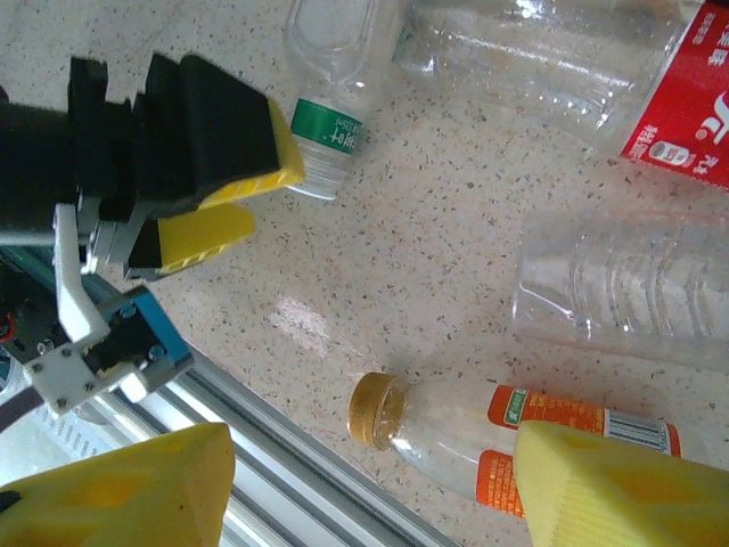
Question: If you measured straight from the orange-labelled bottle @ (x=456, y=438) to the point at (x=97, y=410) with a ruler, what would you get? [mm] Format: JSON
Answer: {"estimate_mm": 314}

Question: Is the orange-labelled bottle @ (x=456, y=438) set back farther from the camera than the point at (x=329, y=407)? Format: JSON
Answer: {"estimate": false}

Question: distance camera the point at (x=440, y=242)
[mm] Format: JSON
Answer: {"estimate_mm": 258}

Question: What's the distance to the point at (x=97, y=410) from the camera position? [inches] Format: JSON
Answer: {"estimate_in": 14.5}

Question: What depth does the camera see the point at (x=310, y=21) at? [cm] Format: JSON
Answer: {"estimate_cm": 21.9}

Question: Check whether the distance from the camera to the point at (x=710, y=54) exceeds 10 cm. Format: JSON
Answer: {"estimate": true}

